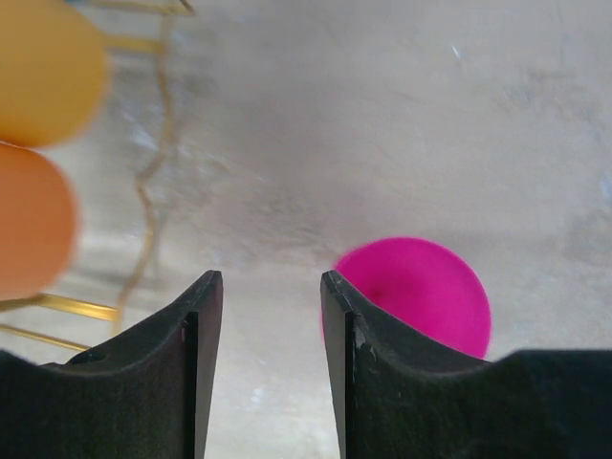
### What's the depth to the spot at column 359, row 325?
Its depth is about 0.09 m.

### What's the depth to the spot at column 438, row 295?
Its depth is about 0.22 m.

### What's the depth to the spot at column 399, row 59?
Its depth is about 0.38 m.

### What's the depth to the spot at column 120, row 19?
Its depth is about 0.39 m.

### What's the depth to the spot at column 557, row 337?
Its depth is about 0.36 m.

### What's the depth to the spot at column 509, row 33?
Its depth is about 0.38 m.

